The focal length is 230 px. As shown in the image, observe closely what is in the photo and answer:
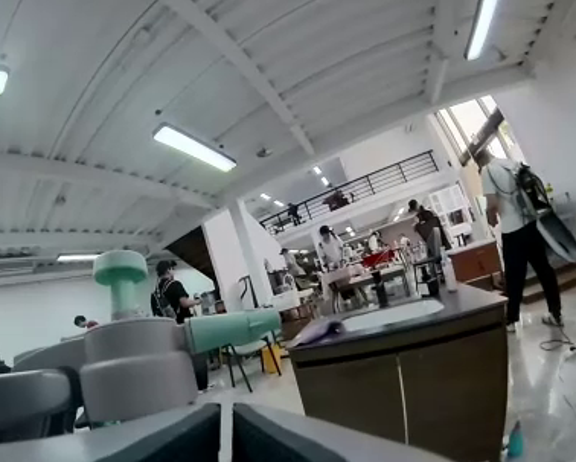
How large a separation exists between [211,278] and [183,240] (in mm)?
1364

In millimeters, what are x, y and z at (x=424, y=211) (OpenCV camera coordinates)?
(2227, -391, 3802)

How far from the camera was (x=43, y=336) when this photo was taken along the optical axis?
2388 millimetres

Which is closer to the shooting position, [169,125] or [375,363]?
[375,363]

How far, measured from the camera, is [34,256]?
2.553 m

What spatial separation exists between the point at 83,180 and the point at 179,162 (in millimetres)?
1240

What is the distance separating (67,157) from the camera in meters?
1.742

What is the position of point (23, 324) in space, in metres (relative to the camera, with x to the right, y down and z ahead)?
(-4.734, 1.414, 2.180)

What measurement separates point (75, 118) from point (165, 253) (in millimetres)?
4137

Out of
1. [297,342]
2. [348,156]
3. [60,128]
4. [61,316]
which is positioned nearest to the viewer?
[297,342]

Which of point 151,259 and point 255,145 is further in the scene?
point 151,259

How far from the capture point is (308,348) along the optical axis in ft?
2.664

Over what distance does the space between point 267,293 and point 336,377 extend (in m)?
3.009

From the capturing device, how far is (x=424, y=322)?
28.16 inches

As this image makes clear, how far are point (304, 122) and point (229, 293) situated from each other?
3.209 metres

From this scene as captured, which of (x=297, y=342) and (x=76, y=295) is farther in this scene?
(x=76, y=295)

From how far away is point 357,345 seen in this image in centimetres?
76.3

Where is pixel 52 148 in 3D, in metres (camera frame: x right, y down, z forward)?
(-2.157, -0.987, 1.531)

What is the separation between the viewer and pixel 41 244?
2346 millimetres

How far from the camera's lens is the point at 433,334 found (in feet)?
2.288

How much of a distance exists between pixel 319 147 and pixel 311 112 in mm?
712

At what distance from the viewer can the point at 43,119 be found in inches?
49.21

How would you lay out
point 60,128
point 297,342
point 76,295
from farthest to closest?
point 76,295, point 60,128, point 297,342
